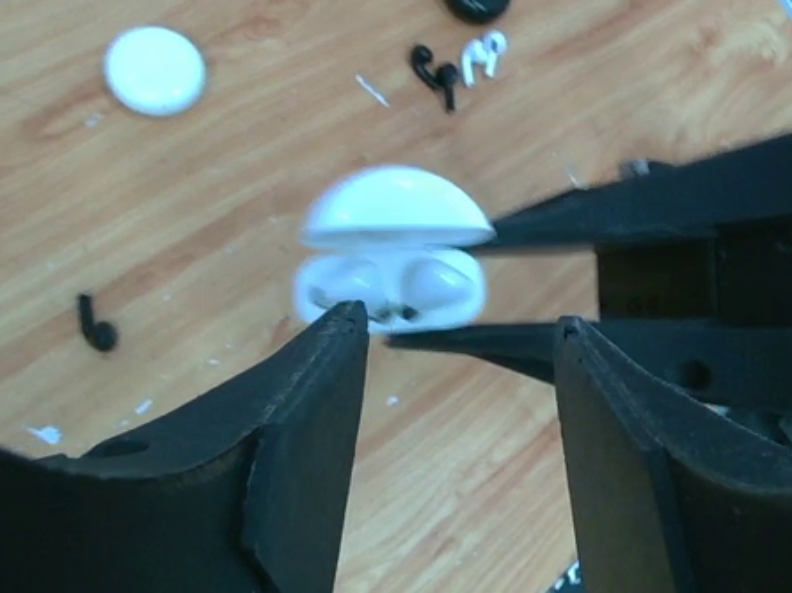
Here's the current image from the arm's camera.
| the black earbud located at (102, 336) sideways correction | 17.2 cm left |
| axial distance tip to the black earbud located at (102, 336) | 9.0 cm |
